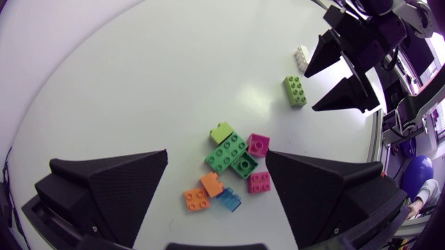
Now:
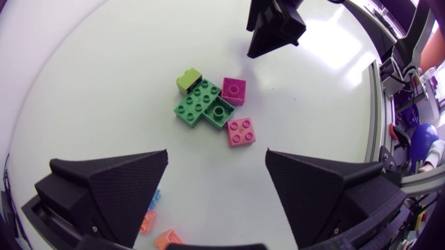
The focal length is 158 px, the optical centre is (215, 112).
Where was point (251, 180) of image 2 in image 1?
[261, 219]
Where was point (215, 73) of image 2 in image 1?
[243, 127]
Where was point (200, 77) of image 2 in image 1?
[232, 132]
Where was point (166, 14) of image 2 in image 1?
[195, 44]
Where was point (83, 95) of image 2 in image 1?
[105, 120]
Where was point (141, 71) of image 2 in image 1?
[170, 110]
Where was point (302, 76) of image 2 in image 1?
[315, 129]
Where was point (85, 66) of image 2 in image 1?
[106, 86]
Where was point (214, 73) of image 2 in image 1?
[242, 126]
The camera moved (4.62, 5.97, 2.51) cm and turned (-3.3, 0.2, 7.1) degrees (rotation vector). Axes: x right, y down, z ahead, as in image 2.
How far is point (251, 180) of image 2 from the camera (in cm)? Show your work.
In image 1: (261, 219)
Lens distortion: too large to triangulate
Depth by eye ≈ 18.9 cm
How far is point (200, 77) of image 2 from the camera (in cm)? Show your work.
In image 1: (232, 132)
Lens distortion: small
Without the rotation = (232, 132) rotated by (3.3, -0.2, -7.1) degrees = (233, 121)
Disparity in y = 121 − 77 = 44 px
Pixels from centre = 121 − 112 = 9 px
Depth = (focal length × move down − pixels from centre × move ahead) ÷ disparity = (158 × 5.97 − 9 × 2.51) ÷ 44 = (943.26 − 22.59) ÷ 44 = 920.67 ÷ 44 = 20.9 cm
